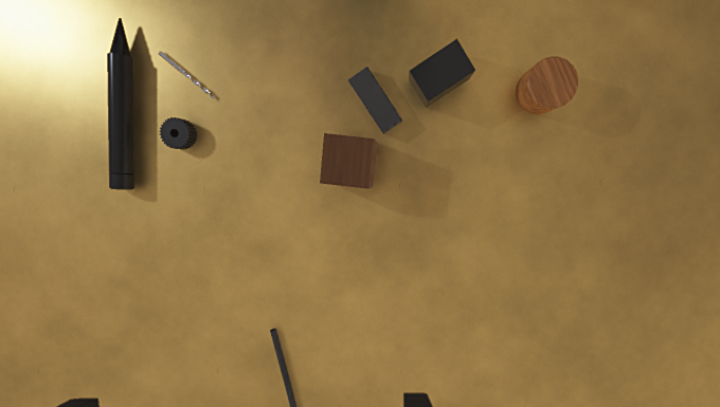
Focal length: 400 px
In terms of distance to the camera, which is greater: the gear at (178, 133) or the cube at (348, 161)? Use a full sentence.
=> Seen from the camera, of the gear at (178, 133) and the cube at (348, 161) the further one is the gear.
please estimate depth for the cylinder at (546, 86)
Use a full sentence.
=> The picture puts the cylinder at (546, 86) at a depth of 28.9 cm.
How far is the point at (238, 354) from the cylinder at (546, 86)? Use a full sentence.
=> The real-world distance between the point at (238, 354) and the cylinder at (546, 86) is approximately 34.9 cm.
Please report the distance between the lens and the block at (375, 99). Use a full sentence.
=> The range from the camera to the block at (375, 99) is 32.5 cm.
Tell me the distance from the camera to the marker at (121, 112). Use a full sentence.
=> Looking through the camera, the marker at (121, 112) is about 34.7 cm away.
